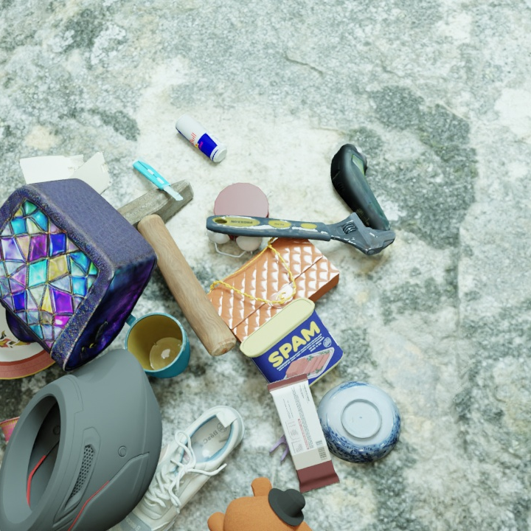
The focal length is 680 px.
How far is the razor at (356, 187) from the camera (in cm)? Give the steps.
Edges: (344, 144), (374, 229)
Actual span parallel to the image plane ≈ 13.6 cm
Apparent span = sqrt((374 - 344)^2 + (229 - 144)^2) = 90 px
Distance = focal length * actual span / apparent span = 680 * 13.6 / 90 = 102.8 cm
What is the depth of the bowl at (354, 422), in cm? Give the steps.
Edges: (318, 418), (400, 418)
Actual span parallel to the image plane ≈ 11.1 cm
Apparent span = 400 - 318 = 82 px
Distance = focal length * actual span / apparent span = 680 * 11.1 / 82 = 92.0 cm
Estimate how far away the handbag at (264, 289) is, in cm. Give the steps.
Edges: (223, 320), (320, 251)
Actual span parallel to the image plane ≈ 17.4 cm
Apparent span = sqrt((320 - 223)^2 + (320 - 251)^2) = 119 px
Distance = focal length * actual span / apparent span = 680 * 17.4 / 119 = 99.4 cm
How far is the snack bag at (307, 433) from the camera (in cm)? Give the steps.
Edges: (285, 379), (319, 488)
Actual span parallel to the image plane ≈ 15.4 cm
Apparent span = sqrt((319 - 285)^2 + (488 - 379)^2) = 114 px
Distance = focal length * actual span / apparent span = 680 * 15.4 / 114 = 91.9 cm
